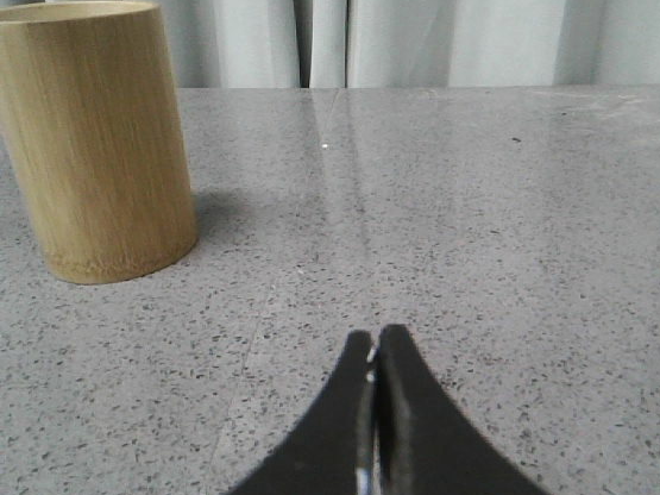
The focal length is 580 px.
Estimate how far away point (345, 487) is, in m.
0.064
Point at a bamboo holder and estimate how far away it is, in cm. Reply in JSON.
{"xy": [94, 137], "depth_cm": 26.7}
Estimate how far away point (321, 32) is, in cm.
64.3
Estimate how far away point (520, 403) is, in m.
0.219
